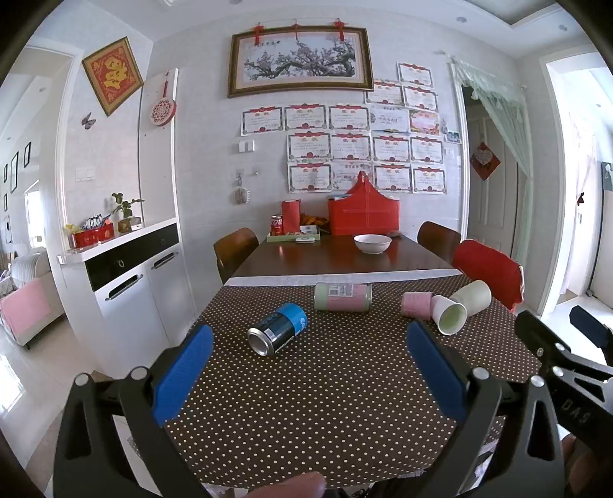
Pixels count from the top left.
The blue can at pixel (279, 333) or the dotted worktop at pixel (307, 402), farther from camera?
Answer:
the blue can
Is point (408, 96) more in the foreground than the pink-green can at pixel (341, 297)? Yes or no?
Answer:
No
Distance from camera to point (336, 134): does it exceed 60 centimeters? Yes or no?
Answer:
Yes
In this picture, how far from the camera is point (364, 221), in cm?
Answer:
It's about 135 centimeters away.
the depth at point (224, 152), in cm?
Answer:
About 144 centimeters.
